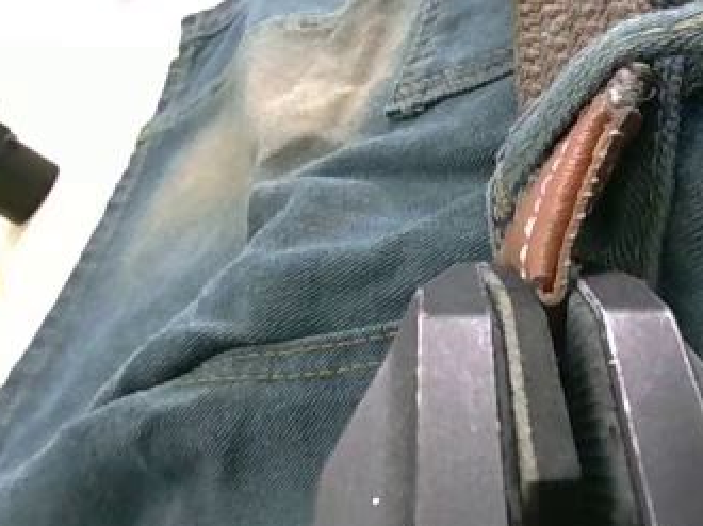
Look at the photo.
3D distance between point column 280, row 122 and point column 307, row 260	0.110 meters
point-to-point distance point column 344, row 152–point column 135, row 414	0.090 meters
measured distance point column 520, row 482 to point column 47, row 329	0.366 meters
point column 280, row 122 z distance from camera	0.290 meters
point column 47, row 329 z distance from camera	0.396 meters
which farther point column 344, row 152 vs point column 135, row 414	point column 344, row 152
